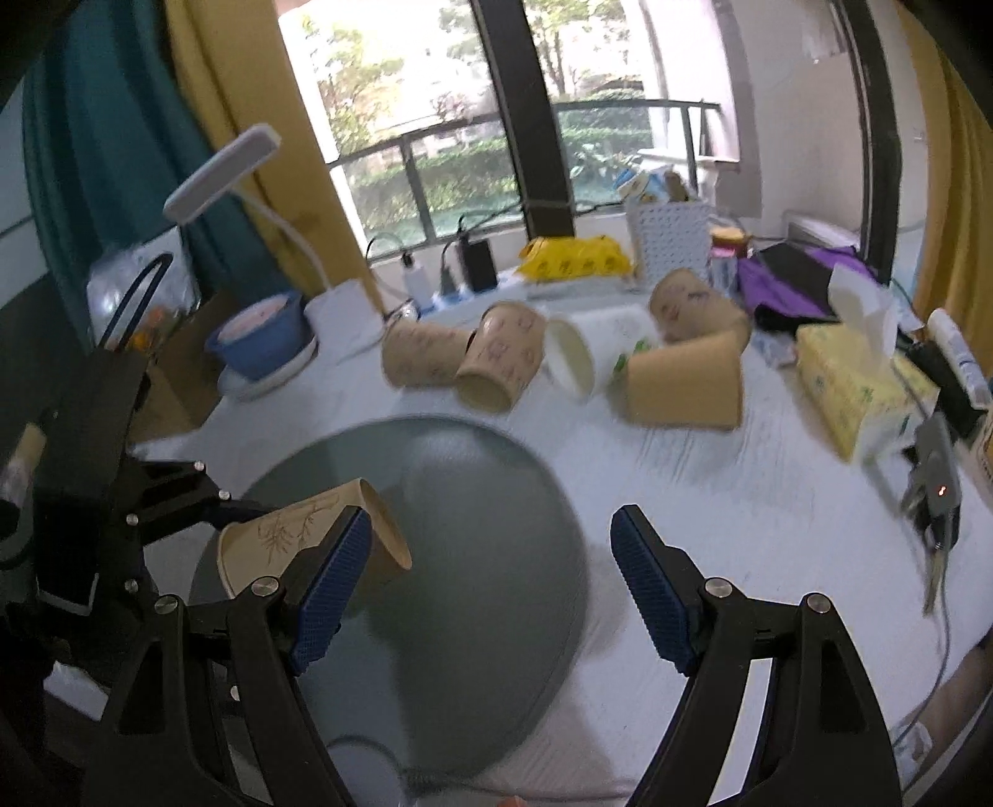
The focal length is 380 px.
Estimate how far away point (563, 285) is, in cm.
45.7
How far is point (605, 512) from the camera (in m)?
0.224
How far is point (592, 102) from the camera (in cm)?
150.8
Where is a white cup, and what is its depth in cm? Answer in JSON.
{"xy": [588, 346], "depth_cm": 26.8}
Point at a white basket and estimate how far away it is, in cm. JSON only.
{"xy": [670, 233], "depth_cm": 38.2}
